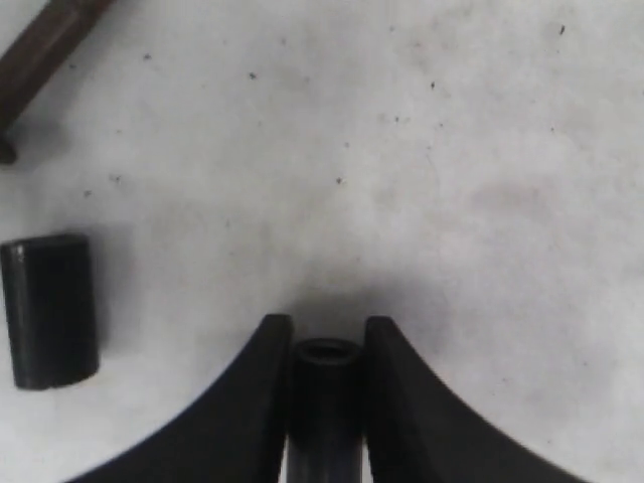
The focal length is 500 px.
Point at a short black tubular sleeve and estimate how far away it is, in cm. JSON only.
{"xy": [326, 401], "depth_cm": 10.3}
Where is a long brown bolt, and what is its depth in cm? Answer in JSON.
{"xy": [40, 51], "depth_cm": 10.6}
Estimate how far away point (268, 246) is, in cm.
12.5
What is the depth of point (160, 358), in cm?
12.9
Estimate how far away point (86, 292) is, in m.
0.115
